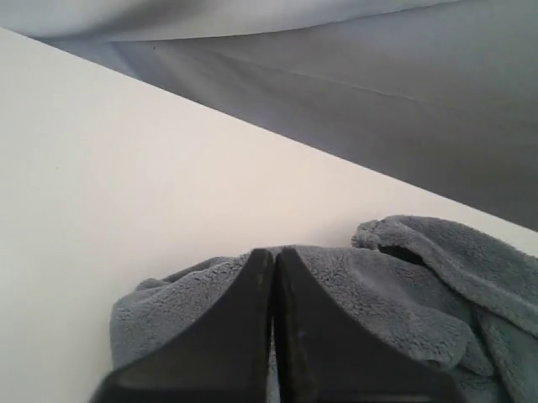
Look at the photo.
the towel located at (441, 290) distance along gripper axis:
141 mm
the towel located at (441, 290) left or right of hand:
Right
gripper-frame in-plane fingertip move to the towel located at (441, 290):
Right: 119 mm, then down: 94 mm
